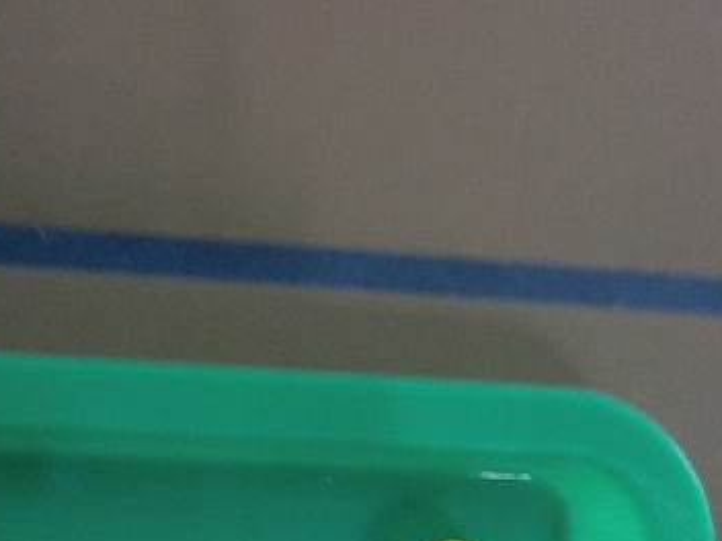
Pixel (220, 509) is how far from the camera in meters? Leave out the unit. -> 0.238
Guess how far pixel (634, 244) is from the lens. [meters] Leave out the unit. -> 0.255
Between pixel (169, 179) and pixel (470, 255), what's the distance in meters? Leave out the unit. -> 0.081
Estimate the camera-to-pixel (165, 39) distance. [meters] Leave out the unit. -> 0.243
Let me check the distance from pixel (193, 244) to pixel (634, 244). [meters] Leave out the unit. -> 0.117
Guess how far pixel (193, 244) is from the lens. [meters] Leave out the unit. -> 0.244
